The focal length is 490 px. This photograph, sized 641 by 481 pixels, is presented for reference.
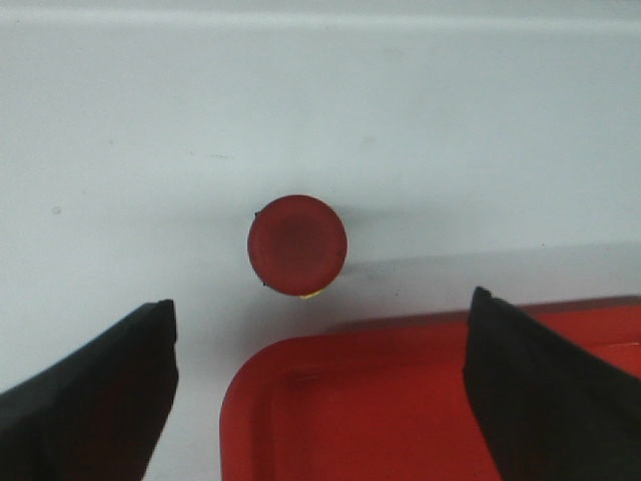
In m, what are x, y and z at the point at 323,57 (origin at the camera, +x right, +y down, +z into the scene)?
(0.001, -0.091, 0.279)

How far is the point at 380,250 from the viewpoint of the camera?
0.270 m

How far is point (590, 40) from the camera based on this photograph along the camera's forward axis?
11.85 inches

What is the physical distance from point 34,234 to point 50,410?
0.702 ft

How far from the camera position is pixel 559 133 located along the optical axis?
293 millimetres

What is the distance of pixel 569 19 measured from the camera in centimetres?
30.1

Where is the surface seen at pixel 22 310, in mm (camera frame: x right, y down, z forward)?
(-148, 46, 246)

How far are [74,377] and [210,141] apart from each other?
0.203 meters

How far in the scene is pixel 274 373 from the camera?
228 millimetres

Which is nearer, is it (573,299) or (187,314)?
(187,314)

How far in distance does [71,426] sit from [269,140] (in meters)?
0.213

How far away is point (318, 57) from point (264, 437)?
0.202 metres

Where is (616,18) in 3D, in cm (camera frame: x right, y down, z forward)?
(18.2, -12.3, 30.5)

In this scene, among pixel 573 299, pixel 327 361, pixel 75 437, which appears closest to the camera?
pixel 75 437

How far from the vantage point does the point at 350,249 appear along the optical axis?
0.881ft

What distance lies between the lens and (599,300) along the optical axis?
0.282m

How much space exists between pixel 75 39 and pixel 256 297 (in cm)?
16.6

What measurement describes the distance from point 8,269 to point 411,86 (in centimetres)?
23.4

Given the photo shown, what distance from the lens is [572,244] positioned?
285 mm

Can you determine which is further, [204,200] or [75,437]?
[204,200]

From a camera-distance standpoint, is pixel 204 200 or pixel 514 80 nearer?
pixel 204 200

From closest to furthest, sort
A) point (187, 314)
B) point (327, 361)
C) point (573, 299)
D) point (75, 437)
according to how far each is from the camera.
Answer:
1. point (75, 437)
2. point (327, 361)
3. point (187, 314)
4. point (573, 299)

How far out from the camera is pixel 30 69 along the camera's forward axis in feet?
0.843
